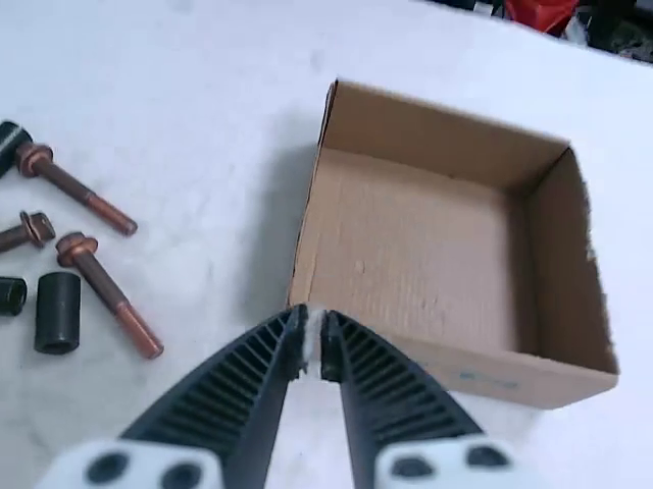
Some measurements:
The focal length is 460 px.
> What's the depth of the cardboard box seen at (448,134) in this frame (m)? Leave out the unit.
0.296
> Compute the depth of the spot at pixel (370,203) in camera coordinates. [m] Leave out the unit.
0.297
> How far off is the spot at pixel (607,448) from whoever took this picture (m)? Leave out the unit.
0.248
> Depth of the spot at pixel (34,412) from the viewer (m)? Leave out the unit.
0.194
